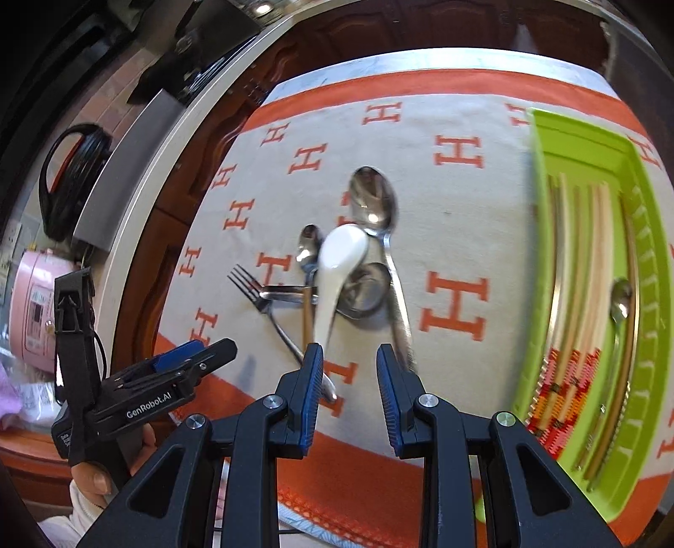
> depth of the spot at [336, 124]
around 287 millimeters
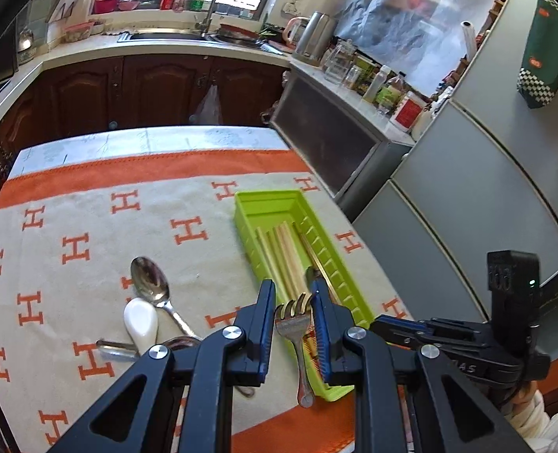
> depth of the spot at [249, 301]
around 300 millimeters
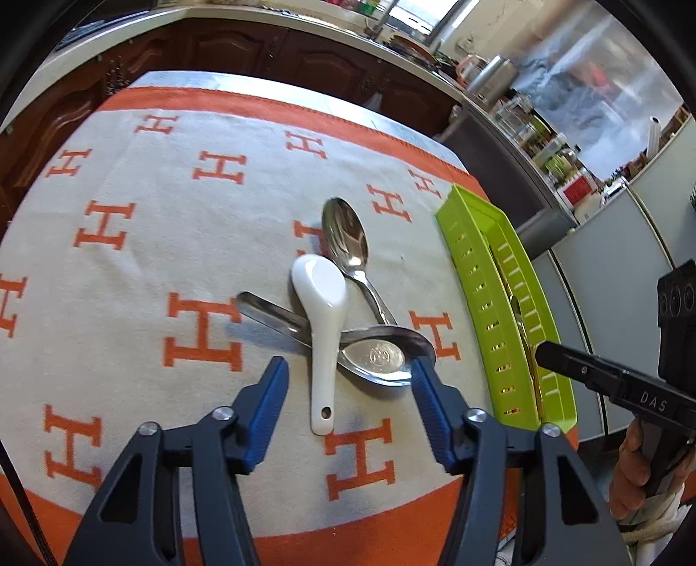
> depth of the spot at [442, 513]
around 140 millimeters
